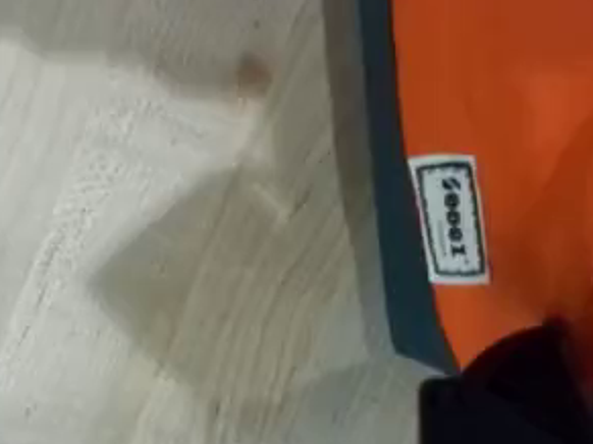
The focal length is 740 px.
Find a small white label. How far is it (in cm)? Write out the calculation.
Pixel: (445, 170)
Edge pixels: (441, 155), (459, 284)
Apparent size = √((459 - 441)² + (284 - 155)²) = 130 px
Real size ≈ 3.6 cm
Depth = focal length × real size / apparent size = 740 × 3.6 / 130 = 20.5 cm
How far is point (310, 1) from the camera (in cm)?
23.5
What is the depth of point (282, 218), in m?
0.247
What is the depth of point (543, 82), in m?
0.171
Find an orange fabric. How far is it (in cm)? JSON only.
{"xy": [526, 9], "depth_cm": 16.8}
